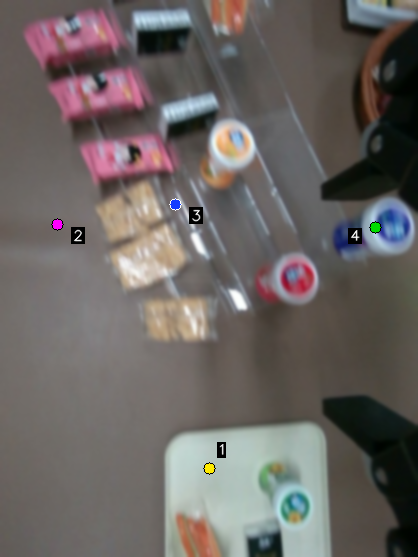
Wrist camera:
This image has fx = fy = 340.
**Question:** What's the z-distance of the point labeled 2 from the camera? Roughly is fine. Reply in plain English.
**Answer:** From the viewpoint of this photo, the point labeled 2 is 517 millimetres away.

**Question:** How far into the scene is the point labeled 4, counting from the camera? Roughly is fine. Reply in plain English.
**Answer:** Seen from the camera, the point labeled 4 lies at a depth of 359 millimetres.

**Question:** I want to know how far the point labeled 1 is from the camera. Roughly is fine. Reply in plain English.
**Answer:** The depth at the point labeled 1 is 526 millimetres.

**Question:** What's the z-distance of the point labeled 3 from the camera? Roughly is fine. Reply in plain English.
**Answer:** The point labeled 3 appears at a camera distance of 552 millimetres.

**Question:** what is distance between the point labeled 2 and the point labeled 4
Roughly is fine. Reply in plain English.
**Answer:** The point labeled 2 and the point labeled 4 are 445 millimetres apart.

